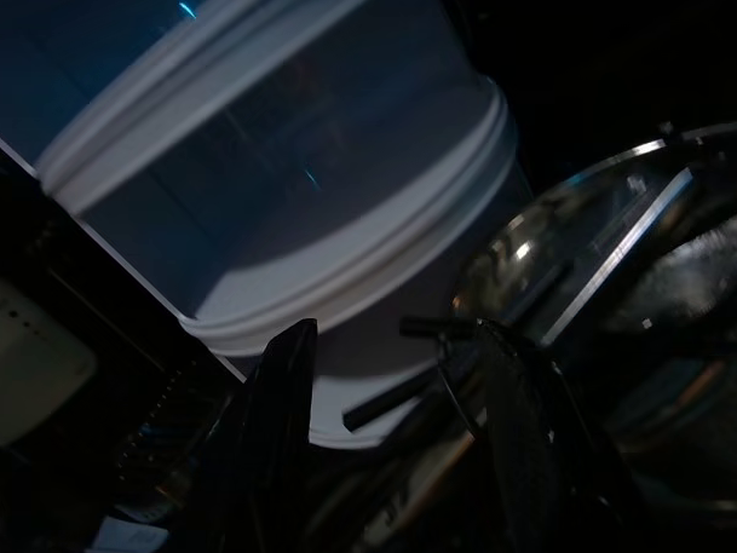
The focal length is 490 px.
Q1. In terms of distance to the camera, which is greater: the point at 144,92 or the point at 499,471? Tell me briefly.
A1. That's the point at 144,92.

Q2. the depth at the point at 193,107 in centimetres? Tell me briefly.
A2. Around 19.2 cm.

Q3. Distance of the point at 88,157 relative to the point at 454,298 in centimetres? Tell me briefly.
A3. Looks like 19.2 cm.

Q4. How far from the camera would you say the point at 454,298 is in centimetres? Tell me briefly.
A4. It's 25.8 cm away.

